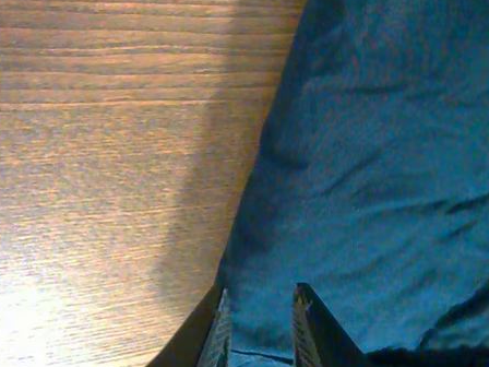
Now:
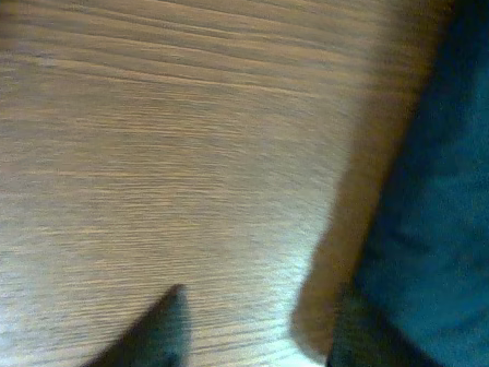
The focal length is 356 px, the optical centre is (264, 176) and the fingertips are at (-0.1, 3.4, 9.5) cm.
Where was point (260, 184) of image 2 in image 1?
[155, 201]
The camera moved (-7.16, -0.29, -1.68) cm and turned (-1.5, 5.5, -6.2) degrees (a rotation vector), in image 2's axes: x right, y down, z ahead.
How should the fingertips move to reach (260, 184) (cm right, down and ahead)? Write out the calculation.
Match in image 1: (155, 201)
Lens distortion: small
Corrected for the turn = (155, 201) rotated by (1.5, -5.5, 6.2) degrees = (115, 178)
Shift in x = 115 − 260 = -145 px
Pixels from centre = 115 − 264 = -149 px
Depth = (focal length × move right − pixels from centre × move ahead) ÷ shift = (356 × (-7.16) − (-149) × (-1.68)) ÷ (-145) = (-2548.96 − 250.32) ÷ (-145) = -2799.28 ÷ (-145) = 19.3 cm
Right of the camera = (x − centre x) × depth ÷ focal length = (260 − 264) × 19.3 ÷ 356 = -0.2 cm
Down from the camera = (y − centre y) × depth ÷ focal length = (184 − 176) × 19.3 ÷ 356 = 0.4 cm
Offset = (right, down, depth) − fingertips = (-0.2, 0.4, 19.3) − (-0.1, 3.4, 9.5) = (-0.1, -3.0, 9.8) cm
If I closed now, would that point be between the fingertips? no
